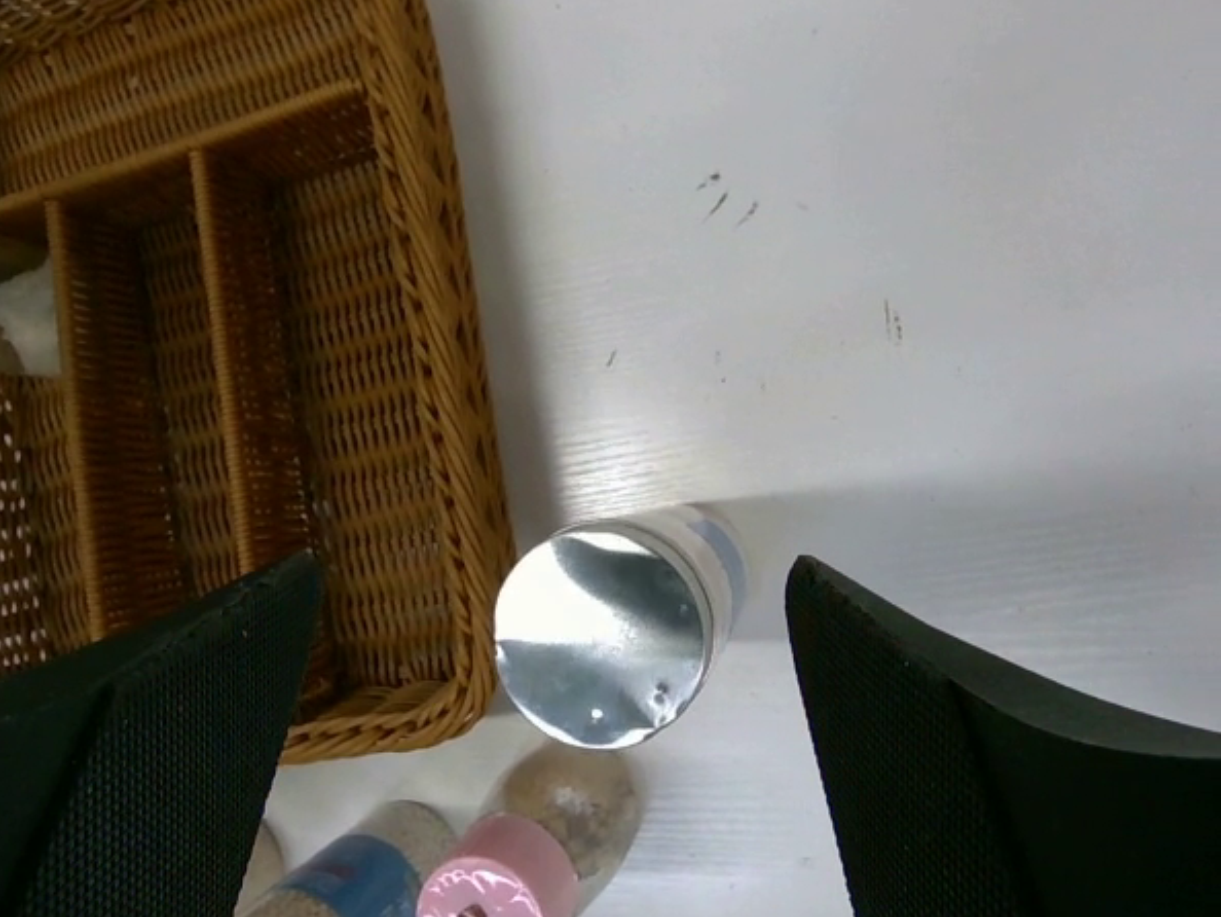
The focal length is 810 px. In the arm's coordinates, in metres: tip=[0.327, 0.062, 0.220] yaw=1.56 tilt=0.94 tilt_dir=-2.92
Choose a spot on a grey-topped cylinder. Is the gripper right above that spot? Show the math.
Grey-topped cylinder: pixel (615, 615)
Going straight down, the gripper lands at: (626, 550)
Error right in the image ≈ -0.003 m
Error up in the image ≈ -0.017 m
Image right, in the arm's axes = (cos(yaw), sin(yaw)) = (cos(1.56), sin(1.56)) = (0.011, 1.000)
Image up, in the arm's axes = (-sin(yaw), cos(yaw)) = (-1.000, 0.011)
Move = error right × image right + error up × image up = -0.003 × (0.011, 1.000) + (-0.017) × (-1.000, 0.011) = (0.017, -0.003) m
New position = tip + move = (0.327, 0.062) + (0.017, -0.003) = (0.344, 0.059) m
Distance to move = √(0.017² + (-0.003)²) = 0.017 m
Lined up (within 0.02 m)? 0.017 < 0.02, so yes
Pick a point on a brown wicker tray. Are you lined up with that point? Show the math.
Brown wicker tray: pixel (223, 155)
Going straight down, the gripper lands at: (626, 550)
Error right in the image ≈ -0.210 m
Error up in the image ≈ 0.164 m
Image right, in the arm's axes = (cos(yaw), sin(yaw)) = (cos(1.56), sin(1.56)) = (0.011, 1.000)
Image up, in the arm's axes = (-sin(yaw), cos(yaw)) = (-1.000, 0.011)
Move = error right × image right + error up × image up = -0.210 × (0.011, 1.000) + 0.164 × (-1.000, 0.011) = (-0.166, -0.208) m
New position = tip + move = (0.327, 0.062) + (-0.166, -0.208) = (0.161, -0.146) m
Distance to move = √((-0.166)² + (-0.208)²) = 0.266 m
Lined up (within 0.02 m)? 0.266 ≥ 0.02, so no
